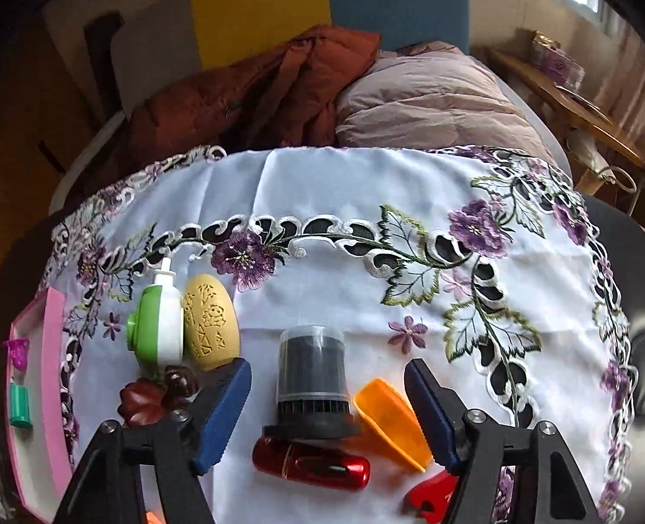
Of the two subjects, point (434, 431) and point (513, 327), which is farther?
point (513, 327)

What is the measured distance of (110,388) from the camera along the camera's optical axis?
0.161m

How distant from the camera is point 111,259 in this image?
0.235m

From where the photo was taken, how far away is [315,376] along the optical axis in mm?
129

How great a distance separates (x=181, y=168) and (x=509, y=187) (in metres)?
0.392

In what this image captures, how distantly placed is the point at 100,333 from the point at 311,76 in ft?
1.577

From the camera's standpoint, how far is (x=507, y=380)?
145 mm

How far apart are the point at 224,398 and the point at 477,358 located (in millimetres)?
166

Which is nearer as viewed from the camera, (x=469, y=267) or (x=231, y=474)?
(x=231, y=474)

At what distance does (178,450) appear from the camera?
5.1 centimetres

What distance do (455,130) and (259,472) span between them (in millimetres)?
433

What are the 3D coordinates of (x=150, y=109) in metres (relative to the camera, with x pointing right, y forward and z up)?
(-0.434, 0.491, 0.405)

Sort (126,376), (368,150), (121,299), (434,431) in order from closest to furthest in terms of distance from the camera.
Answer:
(434,431) < (126,376) < (121,299) < (368,150)

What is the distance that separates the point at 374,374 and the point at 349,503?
0.093 meters

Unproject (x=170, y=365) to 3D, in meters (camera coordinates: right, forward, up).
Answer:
(-0.097, 0.139, -0.062)

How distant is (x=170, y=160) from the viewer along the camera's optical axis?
31.2 centimetres

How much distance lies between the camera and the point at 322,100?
1.311 feet

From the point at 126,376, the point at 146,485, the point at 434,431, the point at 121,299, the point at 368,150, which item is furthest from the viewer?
the point at 368,150

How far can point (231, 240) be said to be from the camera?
224 mm

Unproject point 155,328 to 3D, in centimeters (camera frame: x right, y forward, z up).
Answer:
(-10.6, 14.1, -3.9)

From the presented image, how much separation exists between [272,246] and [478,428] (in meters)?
0.192

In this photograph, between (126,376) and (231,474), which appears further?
(126,376)

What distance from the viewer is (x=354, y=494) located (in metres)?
0.120
